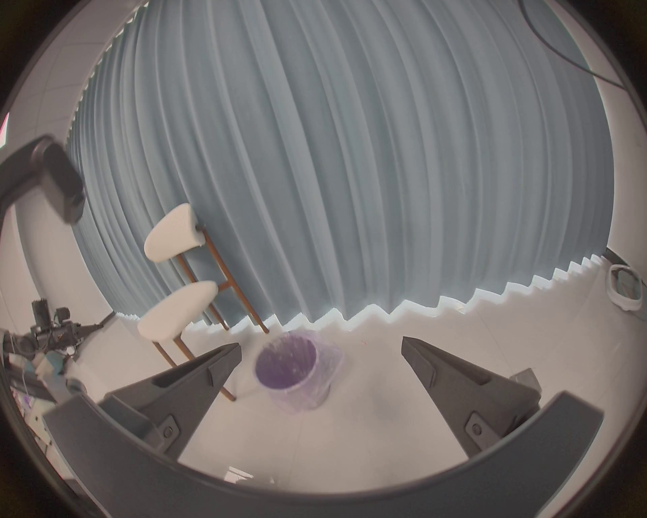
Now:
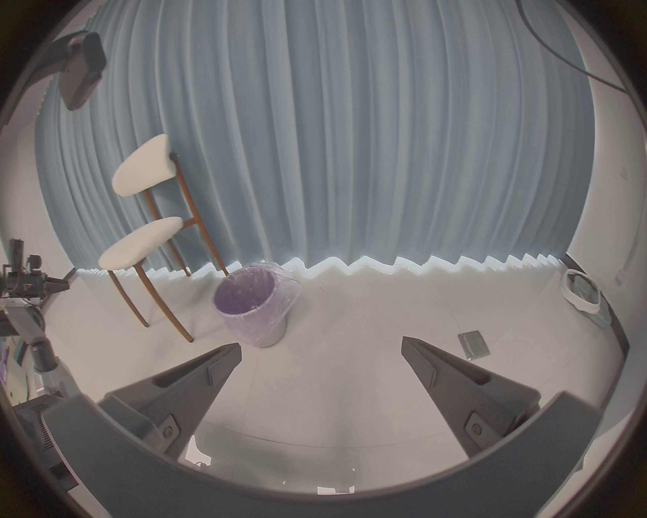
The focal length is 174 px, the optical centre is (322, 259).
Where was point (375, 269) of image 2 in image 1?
[418, 313]
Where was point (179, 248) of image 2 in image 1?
[216, 305]
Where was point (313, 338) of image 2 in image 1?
[358, 399]
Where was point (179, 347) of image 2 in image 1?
[221, 407]
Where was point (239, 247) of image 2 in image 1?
[275, 303]
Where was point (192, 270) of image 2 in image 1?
[230, 324]
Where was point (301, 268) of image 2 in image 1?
[340, 320]
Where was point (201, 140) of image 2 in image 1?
[225, 205]
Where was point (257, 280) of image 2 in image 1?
[297, 345]
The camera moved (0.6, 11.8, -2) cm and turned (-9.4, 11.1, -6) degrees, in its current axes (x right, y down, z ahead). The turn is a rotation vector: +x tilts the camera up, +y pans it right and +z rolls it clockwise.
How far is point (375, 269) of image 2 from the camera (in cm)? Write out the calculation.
Same point in image 1: (418, 313)
Lens distortion: too large to triangulate
Estimated depth ≈ 92.5 cm
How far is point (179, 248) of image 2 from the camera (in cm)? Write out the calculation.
Same point in image 1: (216, 305)
Lens distortion: too large to triangulate
Estimated depth ≈ 86.8 cm
